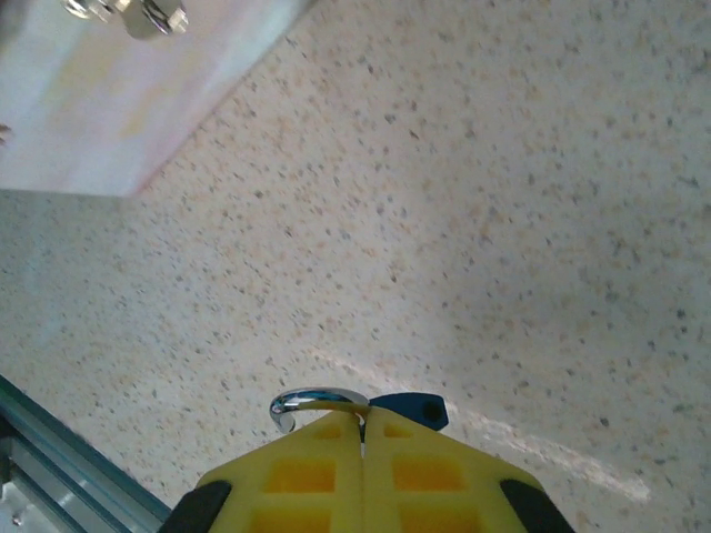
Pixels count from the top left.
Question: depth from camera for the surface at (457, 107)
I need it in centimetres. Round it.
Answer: 15 cm

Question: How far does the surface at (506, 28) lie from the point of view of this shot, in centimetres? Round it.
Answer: 14 cm

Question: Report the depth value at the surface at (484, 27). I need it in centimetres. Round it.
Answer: 14 cm

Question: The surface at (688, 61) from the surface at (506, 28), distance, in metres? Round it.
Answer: 0.05 m

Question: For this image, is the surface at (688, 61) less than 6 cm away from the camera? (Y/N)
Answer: N

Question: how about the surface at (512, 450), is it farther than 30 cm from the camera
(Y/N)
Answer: N

